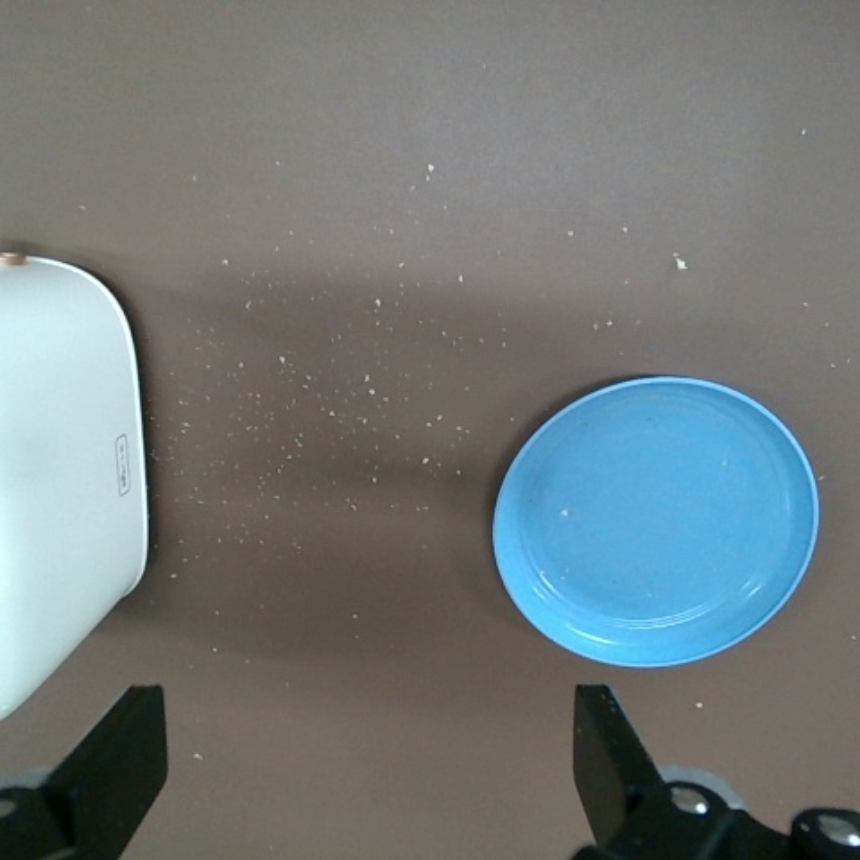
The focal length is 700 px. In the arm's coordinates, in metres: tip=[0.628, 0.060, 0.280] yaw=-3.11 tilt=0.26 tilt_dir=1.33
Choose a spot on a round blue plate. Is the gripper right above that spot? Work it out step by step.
Round blue plate: at (658, 511)
Going straight down, the gripper lands at: (431, 384)
Error right in the picture ≈ 0.144 m
Error up in the picture ≈ -0.083 m
Picture right, in the arm's axes = (cos(yaw), sin(yaw)) = (cos(-3.11), sin(-3.11)) = (-1.000, -0.032)
Picture up, in the arm's axes = (-sin(yaw), cos(yaw)) = (0.032, -1.000)
Move = error right · picture right + error up · picture up = 0.144 · (-1.000, -0.032) + (-0.083) · (0.032, -1.000) = (-0.147, 0.078) m
Goal = tip + move = (0.628, 0.060) + (-0.147, 0.078) = (0.481, 0.138) m
Length of the move = √((-0.147)² + 0.078²) = 0.166 m
Lined up (within 0.02 m)? 0.166 ≥ 0.02, so no
